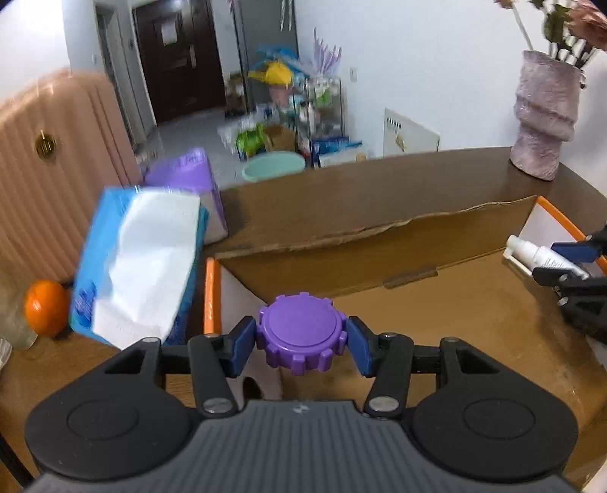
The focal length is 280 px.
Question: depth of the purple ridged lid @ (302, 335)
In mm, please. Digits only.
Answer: 133

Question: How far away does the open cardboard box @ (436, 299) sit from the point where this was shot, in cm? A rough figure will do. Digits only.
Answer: 23

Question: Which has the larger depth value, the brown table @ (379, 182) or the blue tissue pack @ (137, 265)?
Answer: brown table

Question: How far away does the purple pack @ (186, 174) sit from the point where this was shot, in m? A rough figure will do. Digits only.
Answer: 0.31

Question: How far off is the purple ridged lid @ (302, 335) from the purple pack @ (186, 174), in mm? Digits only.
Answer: 258

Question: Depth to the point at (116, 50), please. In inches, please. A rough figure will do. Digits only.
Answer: 90

